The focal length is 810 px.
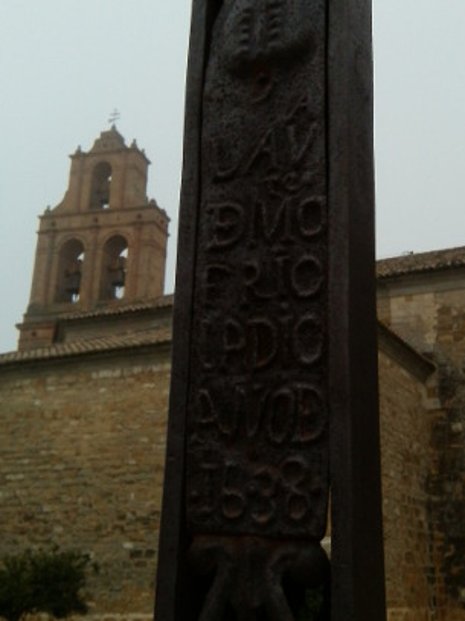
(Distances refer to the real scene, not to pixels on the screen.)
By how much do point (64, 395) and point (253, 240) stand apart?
36.8ft

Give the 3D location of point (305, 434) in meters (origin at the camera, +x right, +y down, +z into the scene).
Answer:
(0.20, 0.34, 2.21)

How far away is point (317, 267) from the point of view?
2.35m

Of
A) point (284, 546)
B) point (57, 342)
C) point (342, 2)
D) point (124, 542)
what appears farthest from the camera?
point (57, 342)

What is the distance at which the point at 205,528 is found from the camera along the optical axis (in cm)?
229

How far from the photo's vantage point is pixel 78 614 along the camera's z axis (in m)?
10.8

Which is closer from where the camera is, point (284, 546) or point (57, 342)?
point (284, 546)

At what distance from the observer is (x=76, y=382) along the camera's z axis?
13.2 meters

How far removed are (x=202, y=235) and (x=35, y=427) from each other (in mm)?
11378

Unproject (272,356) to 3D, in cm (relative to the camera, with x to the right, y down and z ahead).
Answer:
(12, 13, 235)

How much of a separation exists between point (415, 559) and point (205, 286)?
1082 centimetres

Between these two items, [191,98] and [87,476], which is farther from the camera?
[87,476]

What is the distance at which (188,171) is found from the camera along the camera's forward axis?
270cm

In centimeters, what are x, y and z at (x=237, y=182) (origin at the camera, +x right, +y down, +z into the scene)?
(2, -41, 261)

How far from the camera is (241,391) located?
2.36 metres

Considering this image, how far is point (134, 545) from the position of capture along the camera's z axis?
38.1ft

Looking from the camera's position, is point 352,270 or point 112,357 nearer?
point 352,270

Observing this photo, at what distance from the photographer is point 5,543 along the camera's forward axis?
12.8 meters

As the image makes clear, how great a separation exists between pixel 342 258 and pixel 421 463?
11.6m

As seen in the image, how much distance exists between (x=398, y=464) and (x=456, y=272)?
4.12 meters

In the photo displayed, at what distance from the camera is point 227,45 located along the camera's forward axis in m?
2.75

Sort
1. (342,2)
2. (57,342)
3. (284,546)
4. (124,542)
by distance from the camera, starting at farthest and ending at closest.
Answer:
1. (57,342)
2. (124,542)
3. (342,2)
4. (284,546)

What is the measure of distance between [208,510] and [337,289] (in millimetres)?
723
